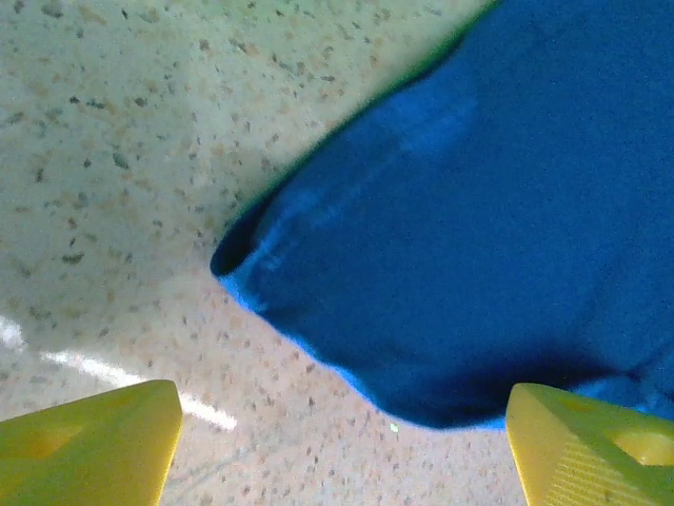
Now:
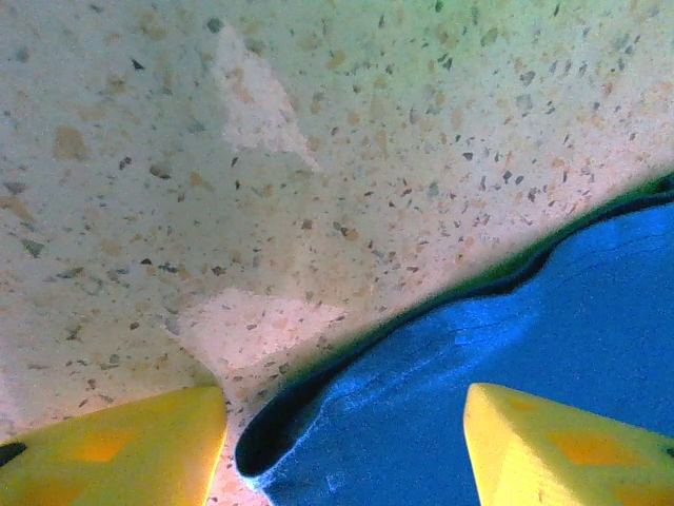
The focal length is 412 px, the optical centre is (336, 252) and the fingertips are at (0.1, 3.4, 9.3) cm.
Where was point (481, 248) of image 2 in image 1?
[394, 47]
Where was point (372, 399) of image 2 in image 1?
[333, 216]
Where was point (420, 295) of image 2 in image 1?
[348, 106]
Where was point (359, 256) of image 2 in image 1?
[268, 71]
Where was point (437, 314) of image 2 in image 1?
[369, 118]
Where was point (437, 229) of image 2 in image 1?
[337, 33]
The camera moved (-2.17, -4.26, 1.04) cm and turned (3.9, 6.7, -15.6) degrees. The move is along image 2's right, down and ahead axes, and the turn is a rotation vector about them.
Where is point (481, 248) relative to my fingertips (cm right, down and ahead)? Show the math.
Match in image 1: (394, 47)
Lens distortion: small
Corrected for the turn = (394, 47) rotated by (-3.9, -6.7, 15.6) degrees = (392, 99)
Parallax in y = 99 - 248 = -149 px
Pixels from centre = 99 - 252 = -153 px
Depth = (focal length * move down - pixels from centre * move ahead) / parallax = (412 * (-4.26) - (-153) * 1.04) / (-149) = (-1755.12 - (-159.12)) / (-149) = -1596 / (-149) = 10.7 cm
Right of the camera = (x - centre x) * depth / focal length = (481 - 336) * 10.7 / 412 = 3.8 cm
Down from the camera = (y - centre y) * depth / focal length = (248 - 252) * 10.7 / 412 = -0.1 cm
Offset = (right, down, depth) - fingertips = (3.8, -0.1, 10.7) - (0.1, 3.4, 9.3) = (3.7, -3.5, 1.4) cm
Would the fingertips close on that exact spot? no
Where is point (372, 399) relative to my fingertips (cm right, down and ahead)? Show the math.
Match in image 1: (333, 216)
Lens distortion: small
Corrected for the turn = (333, 216) rotated by (-3.9, -6.7, 15.6) degrees = (291, 238)
Parallax in y = 238 - 399 = -161 px
Pixels from centre = 238 - 252 = -14 px
Depth = (focal length * move down - pixels from centre * move ahead) / parallax = (412 * (-4.26) - (-14) * 1.04) / (-161) = (-1755.12 - (-14.56)) / (-161) = -1740.56 / (-161) = 10.8 cm
Right of the camera = (x - centre x) * depth / focal length = (372 - 336) * 10.8 / 412 = 0.9 cm
Down from the camera = (y - centre y) * depth / focal length = (399 - 252) * 10.8 / 412 = 3.9 cm
Offset = (right, down, depth) - fingertips = (0.9, 3.9, 10.8) - (0.1, 3.4, 9.3) = (0.8, 0.5, 1.5) cm
Would the fingertips close on that exact spot? maybe
